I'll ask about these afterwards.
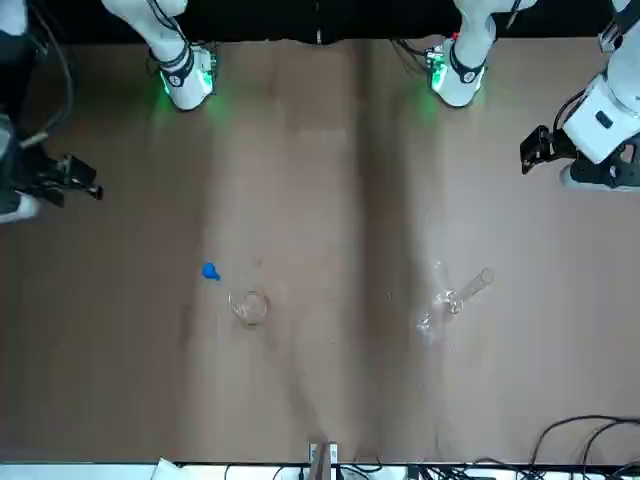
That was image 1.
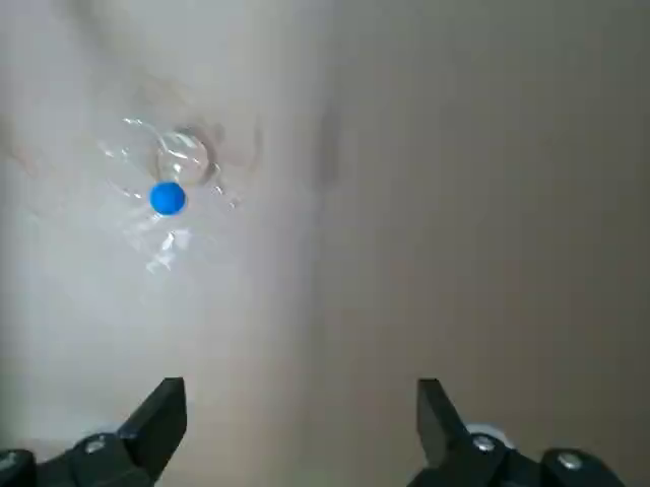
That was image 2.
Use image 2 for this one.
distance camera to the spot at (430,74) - 52.2 cm
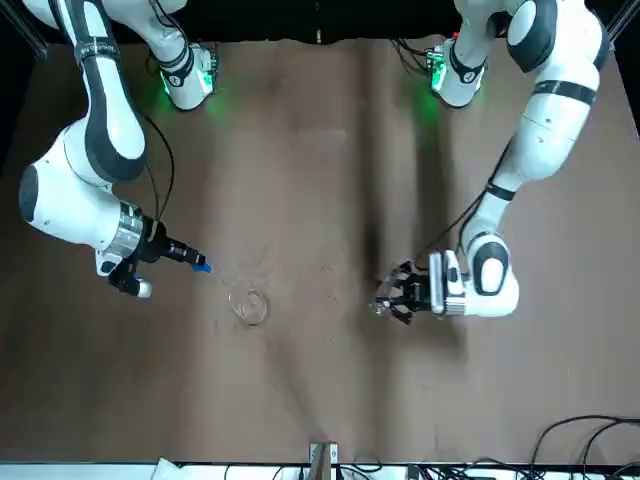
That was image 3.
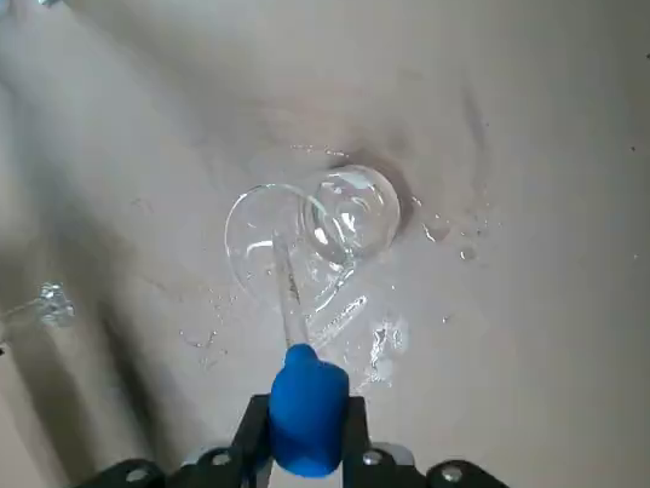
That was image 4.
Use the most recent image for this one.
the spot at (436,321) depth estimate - 40.5 cm
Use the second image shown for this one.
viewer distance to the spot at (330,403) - 62.7 cm
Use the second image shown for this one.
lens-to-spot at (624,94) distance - 49.4 cm
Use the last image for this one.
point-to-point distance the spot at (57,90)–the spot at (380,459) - 58.5 cm
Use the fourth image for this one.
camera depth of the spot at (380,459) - 10.5 cm
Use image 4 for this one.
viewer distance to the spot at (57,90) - 54.2 cm
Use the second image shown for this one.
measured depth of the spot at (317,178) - 56.7 cm
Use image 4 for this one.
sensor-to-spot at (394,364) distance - 43.6 cm
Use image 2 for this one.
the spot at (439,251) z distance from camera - 56.1 cm
